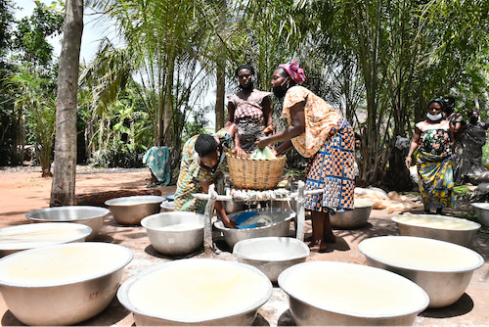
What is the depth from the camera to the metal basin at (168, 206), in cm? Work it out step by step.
Edges: (160, 206), (174, 206)
Real size across the view ≈ 15.5 cm
Size in pixels = 174 - 160 = 14 px
Focal length ≈ 320 px
Distance = focal length × real size / size in pixels = 320 × 15.5 / 14 = 354.3 cm
